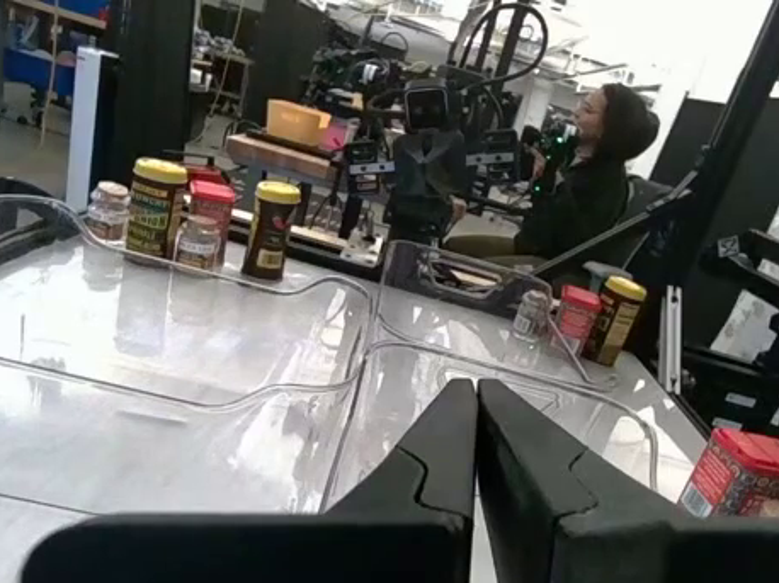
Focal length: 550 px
1. To push the red lid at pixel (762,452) out of the shot without it ever being centred, should the camera turn right or left? Return JSON.
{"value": "left"}
2. Which of left or right would make the claim 'the red lid isn't on the gripper's ___' the truth, judging by the camera view? Return JSON.
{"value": "left"}
